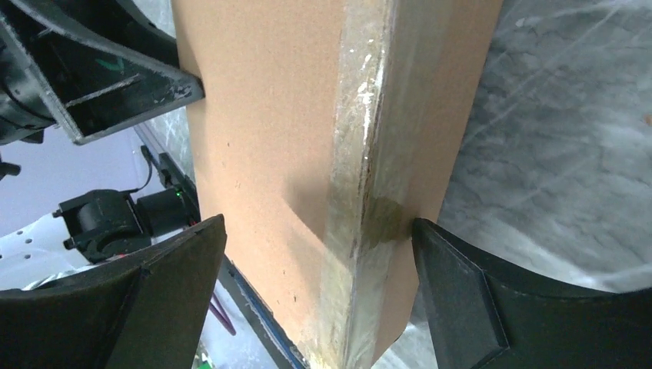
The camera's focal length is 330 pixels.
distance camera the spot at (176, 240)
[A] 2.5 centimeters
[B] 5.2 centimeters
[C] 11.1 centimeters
C
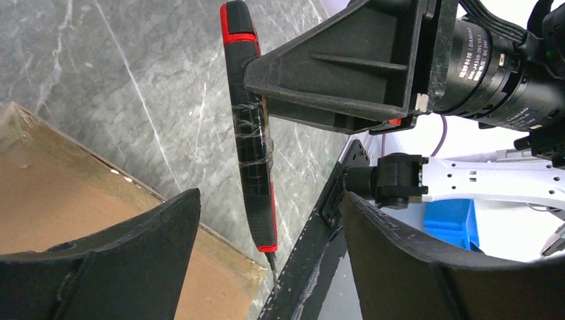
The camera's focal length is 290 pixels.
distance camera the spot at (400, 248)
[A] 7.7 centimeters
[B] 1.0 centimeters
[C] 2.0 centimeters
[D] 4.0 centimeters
A
